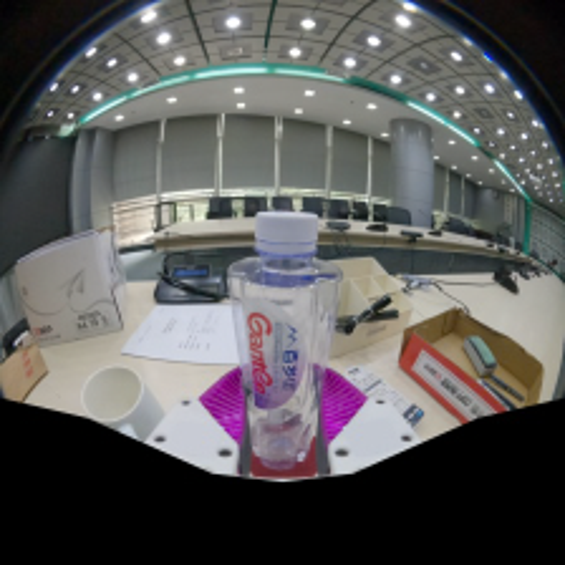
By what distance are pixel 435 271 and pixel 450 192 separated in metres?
6.587

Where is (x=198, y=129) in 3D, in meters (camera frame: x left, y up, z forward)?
(1.933, 3.408, 3.788)

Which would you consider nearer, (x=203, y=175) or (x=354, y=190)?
(x=203, y=175)

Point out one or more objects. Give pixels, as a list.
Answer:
- upright water bottle (283, 341)

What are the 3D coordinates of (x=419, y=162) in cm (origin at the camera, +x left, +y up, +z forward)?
(-272.2, 237.3, 327.4)

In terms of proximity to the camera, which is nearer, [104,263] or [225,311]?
[104,263]

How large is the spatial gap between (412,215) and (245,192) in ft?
12.005

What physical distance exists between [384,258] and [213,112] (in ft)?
15.124

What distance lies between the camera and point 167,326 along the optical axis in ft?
1.377

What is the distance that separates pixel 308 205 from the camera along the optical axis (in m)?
4.874

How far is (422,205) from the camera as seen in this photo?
3.589 metres

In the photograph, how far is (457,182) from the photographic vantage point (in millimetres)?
6109

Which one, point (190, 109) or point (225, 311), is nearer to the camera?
point (225, 311)

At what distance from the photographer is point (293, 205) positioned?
16.825 ft

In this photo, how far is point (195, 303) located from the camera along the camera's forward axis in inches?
20.55

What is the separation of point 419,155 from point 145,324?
16.076 feet

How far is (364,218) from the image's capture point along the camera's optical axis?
556.9 centimetres

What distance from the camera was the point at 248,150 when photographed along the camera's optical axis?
4349 mm
